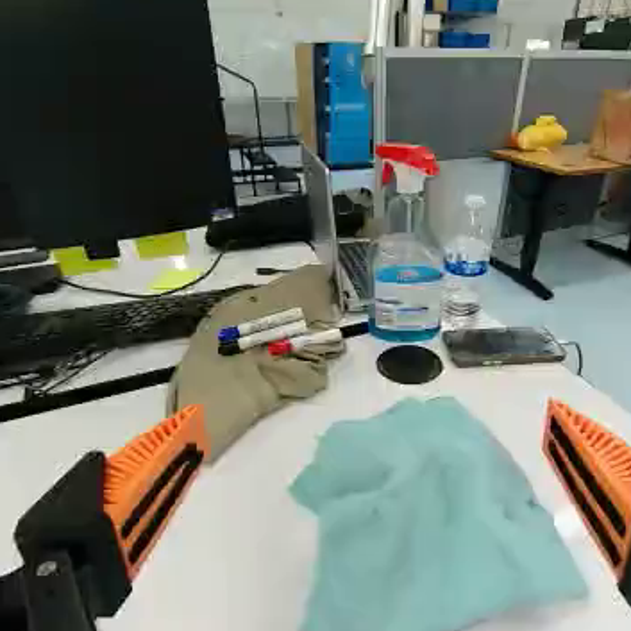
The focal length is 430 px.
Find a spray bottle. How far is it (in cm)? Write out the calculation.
Position in the image: (408, 267)
Edge pixels: (405, 341), (411, 146)
Span in the image = sqrt((411 - 405)^2 + (341 - 146)^2) = 195 px
Actual span: about 26.4 cm
Distance = focal length * actual span / span in the image = 430 * 26.4 / 195 = 58.2 cm
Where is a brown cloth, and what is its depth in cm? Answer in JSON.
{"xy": [630, 126], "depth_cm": 215.6}
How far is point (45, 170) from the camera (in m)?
0.540
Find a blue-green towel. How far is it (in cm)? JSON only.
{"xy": [438, 540], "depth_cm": 34.2}
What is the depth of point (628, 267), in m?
2.884
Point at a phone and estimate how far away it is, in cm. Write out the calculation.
Position in the image: (487, 347)
Edge pixels: (448, 349), (558, 343)
Span in the image = sqrt((558 - 448)^2 + (349 - 343)^2) = 110 px
Actual span: about 16.0 cm
Distance = focal length * actual span / span in the image = 430 * 16.0 / 110 = 62.5 cm
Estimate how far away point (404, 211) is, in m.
0.563
